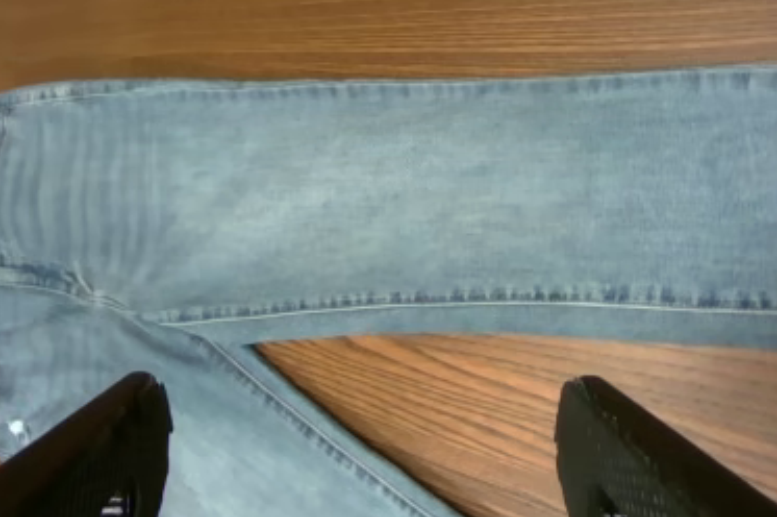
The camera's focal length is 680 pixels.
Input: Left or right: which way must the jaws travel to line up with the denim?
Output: Right.
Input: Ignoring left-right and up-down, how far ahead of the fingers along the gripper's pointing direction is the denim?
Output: 10.3 inches.
